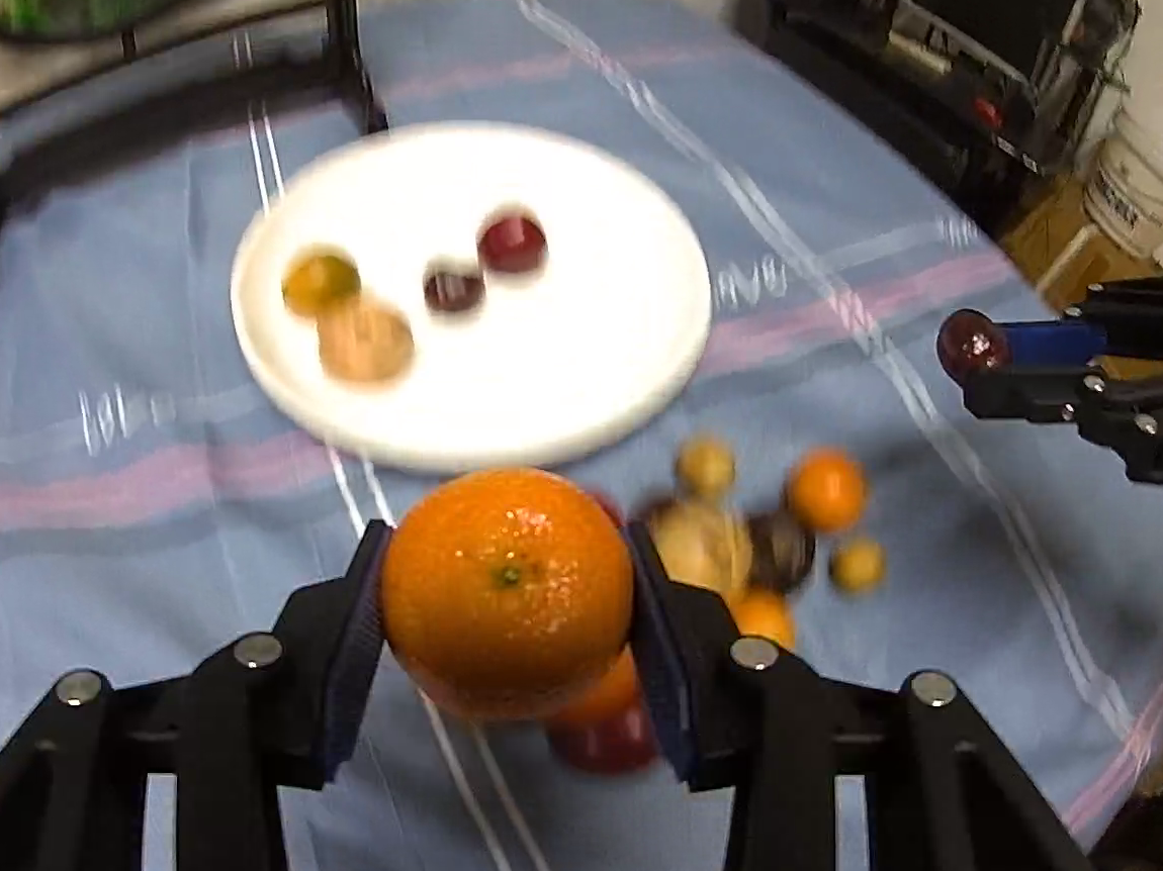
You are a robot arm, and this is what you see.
Suppose a radar at the camera lens pinged once. Would the echo off the red fruit @ (512, 243) arrive before the echo off the orange @ (506, 580)?
Answer: no
For a time-of-flight sensor at the lens, would the orange @ (506, 580) or the red fruit @ (512, 243) return its echo later? Answer the orange @ (506, 580) or the red fruit @ (512, 243).
Answer: the red fruit
If the photo were flipped upside down, which of the red fruit @ (512, 243) or the orange @ (506, 580) would end up nearer the top edge?
Answer: the orange
